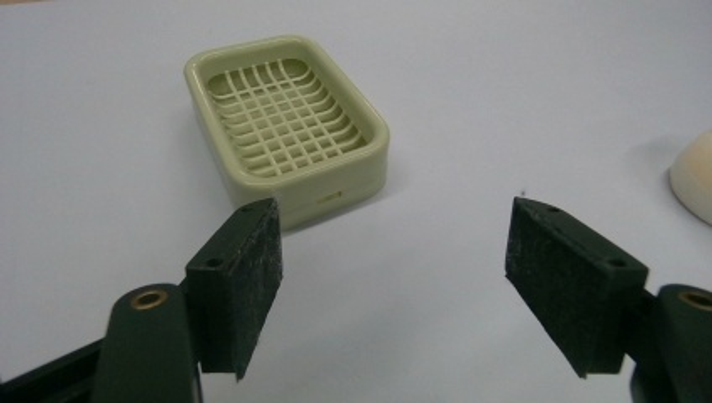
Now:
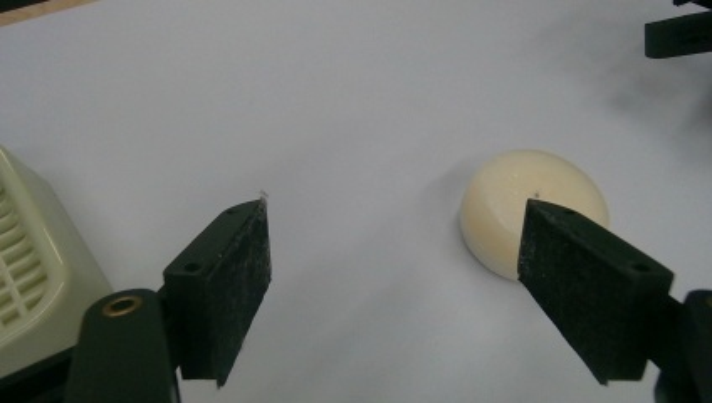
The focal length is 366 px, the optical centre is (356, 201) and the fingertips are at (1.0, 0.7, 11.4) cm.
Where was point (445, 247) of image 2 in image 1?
[656, 196]
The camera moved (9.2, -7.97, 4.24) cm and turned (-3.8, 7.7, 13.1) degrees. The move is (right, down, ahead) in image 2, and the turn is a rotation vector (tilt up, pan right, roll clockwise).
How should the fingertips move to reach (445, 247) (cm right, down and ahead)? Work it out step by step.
In image 1: (656, 196)
Lens distortion: small
Corrected for the turn = (656, 196) rotated by (3.8, -7.7, -13.1) degrees = (573, 116)
Parallax in y = 116 − 247 = -131 px
Pixels from centre = 116 − 201 = -85 px
Depth = (focal length × move down − pixels from centre × move ahead) / parallax = (366 × (-7.97) − (-85) × 4.24) / (-131) = (-2917.02 − (-360.4)) / (-131) = -2556.62 / (-131) = 19.5 cm
Right of the camera = (x − centre x) × depth / focal length = (445 − 356) × 19.5 / 366 = 4.7 cm
Down from the camera = (y − centre y) × depth / focal length = (247 − 201) × 19.5 / 366 = 2.5 cm
Offset = (right, down, depth) − fingertips = (4.7, 2.5, 19.5) − (1.0, 0.7, 11.4) = (3.7, 1.8, 8.1) cm
Between the fingers? no
